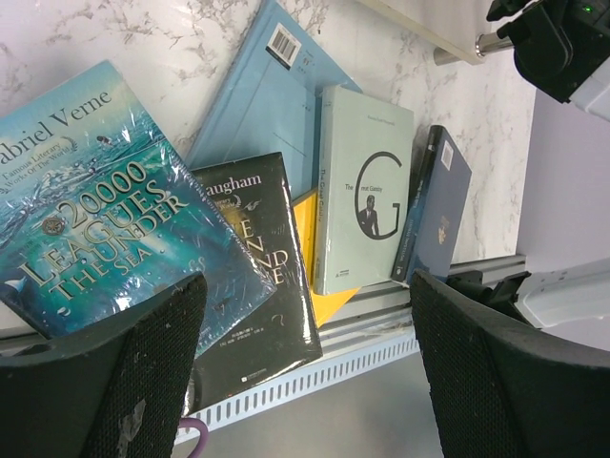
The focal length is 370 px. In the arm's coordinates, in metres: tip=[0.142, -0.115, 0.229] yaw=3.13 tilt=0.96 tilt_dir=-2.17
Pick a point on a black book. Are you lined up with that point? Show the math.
Black book: pixel (416, 207)
Where the gripper would land if lowered straight down: (169, 232)
Gap right in the image ≈ 0.319 m
Gap up in the image ≈ 0.004 m
Image right, in the arm's axes = (cos(yaw), sin(yaw)) = (cos(3.13), sin(3.13)) = (-1.000, 0.012)
Image up, in the arm's axes = (-sin(yaw), cos(yaw)) = (-0.012, -1.000)
Move = gap right × image right + gap up × image up = 0.319 × (-1.000, 0.012) + 0.004 × (-0.012, -1.000) = (-0.319, 0.000) m
Target = tip + move = (0.142, -0.115) + (-0.319, 0.000) = (-0.177, -0.115) m
Length of the move = √((-0.319)² + 0.000²) = 0.319 m
Lined up (within 0.02 m)? 0.319 ≥ 0.02, so no
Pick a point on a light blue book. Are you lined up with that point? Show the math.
Light blue book: pixel (263, 112)
Where the gripper would land if lowered straight down: (169, 232)
Gap right in the image ≈ 0.108 m
Gap up in the image ≈ 0.105 m
Image right, in the arm's axes = (cos(yaw), sin(yaw)) = (cos(3.13), sin(3.13)) = (-1.000, 0.012)
Image up, in the arm's axes = (-sin(yaw), cos(yaw)) = (-0.012, -1.000)
Move = gap right × image right + gap up × image up = 0.108 × (-1.000, 0.012) + 0.105 × (-0.012, -1.000) = (-0.109, -0.104) m
Target = tip + move = (0.142, -0.115) + (-0.109, -0.104) = (0.033, -0.219) m
Length of the move = √((-0.109)² + (-0.104)²) = 0.151 m
Lined up (within 0.02 m)? 0.151 ≥ 0.02, so no
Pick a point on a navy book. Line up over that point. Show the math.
Navy book: pixel (450, 178)
Where the gripper would land if lowered straight down: (169, 232)
Gap right in the image ≈ 0.403 m
Gap up in the image ≈ 0.041 m
Image right, in the arm's axes = (cos(yaw), sin(yaw)) = (cos(3.13), sin(3.13)) = (-1.000, 0.012)
Image up, in the arm's axes = (-sin(yaw), cos(yaw)) = (-0.012, -1.000)
Move = gap right × image right + gap up × image up = 0.403 × (-1.000, 0.012) + 0.041 × (-0.012, -1.000) = (-0.403, -0.036) m
Target = tip + move = (0.142, -0.115) + (-0.403, -0.036) = (-0.261, -0.151) m
Length of the move = √((-0.403)² + (-0.036)²) = 0.405 m
Lined up already (within 0.02 m)? 0.405 ≥ 0.02, so no
